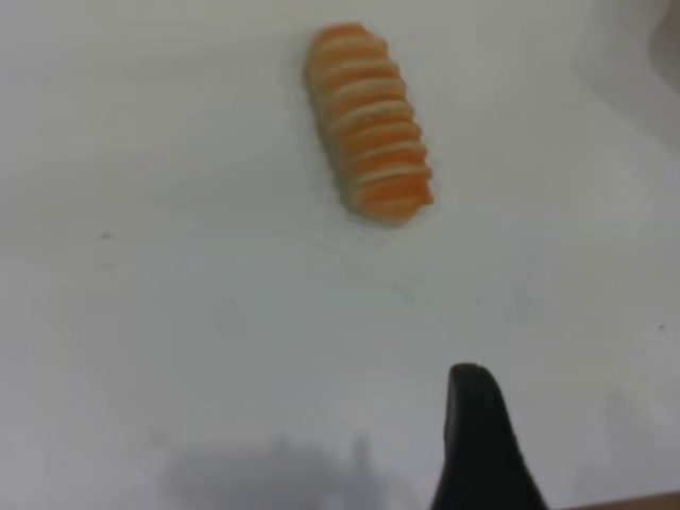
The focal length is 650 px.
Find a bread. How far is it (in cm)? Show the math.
Pixel: (369, 121)
Opposite edges: (333, 25), (401, 223)
Size in the image = √((401 - 333)² + (223 - 25)²) = 209 px
True size ≈ 13.4 cm
Depth = focal length · true size / size in the image = 650 · 13.4 / 209 = 41.7 cm
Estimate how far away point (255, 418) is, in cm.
37.6
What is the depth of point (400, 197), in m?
0.39
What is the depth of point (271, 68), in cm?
45.3
